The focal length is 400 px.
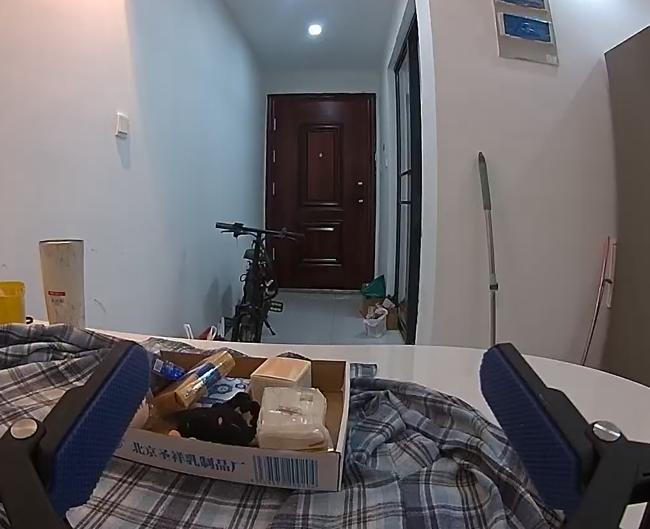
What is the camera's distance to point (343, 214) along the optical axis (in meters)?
4.235

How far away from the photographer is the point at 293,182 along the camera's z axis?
165.68 inches

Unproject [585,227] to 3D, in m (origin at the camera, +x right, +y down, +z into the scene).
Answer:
(1.187, -0.143, 1.516)

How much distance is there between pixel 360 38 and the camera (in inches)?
120.80

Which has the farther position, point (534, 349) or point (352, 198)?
point (352, 198)

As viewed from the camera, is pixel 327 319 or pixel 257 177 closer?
pixel 327 319

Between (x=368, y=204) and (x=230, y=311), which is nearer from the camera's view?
(x=230, y=311)

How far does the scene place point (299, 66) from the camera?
385.8 centimetres

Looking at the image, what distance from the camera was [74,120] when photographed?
1030 millimetres

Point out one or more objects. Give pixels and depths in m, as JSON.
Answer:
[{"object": "tall cream canister", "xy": [62, 283], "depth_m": 0.532}, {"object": "crumpled plaid cloth", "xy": [410, 482], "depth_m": 0.272}, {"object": "white table", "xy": [442, 357], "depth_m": 0.580}, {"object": "cream block", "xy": [282, 372], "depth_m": 0.398}, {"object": "yellow-blue packet", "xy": [201, 379], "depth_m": 0.365}, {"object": "shallow white cardboard box", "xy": [243, 466], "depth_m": 0.271}]

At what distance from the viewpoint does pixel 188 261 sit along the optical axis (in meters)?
2.155

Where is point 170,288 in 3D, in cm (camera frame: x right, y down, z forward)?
(-78.4, 13.4, 190.6)

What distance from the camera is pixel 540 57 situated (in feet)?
4.671

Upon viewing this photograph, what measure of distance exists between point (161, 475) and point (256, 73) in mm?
3893

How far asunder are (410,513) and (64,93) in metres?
1.318

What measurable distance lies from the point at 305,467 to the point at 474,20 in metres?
1.817

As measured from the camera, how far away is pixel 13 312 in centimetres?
48.4

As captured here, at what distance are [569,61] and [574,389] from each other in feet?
5.550
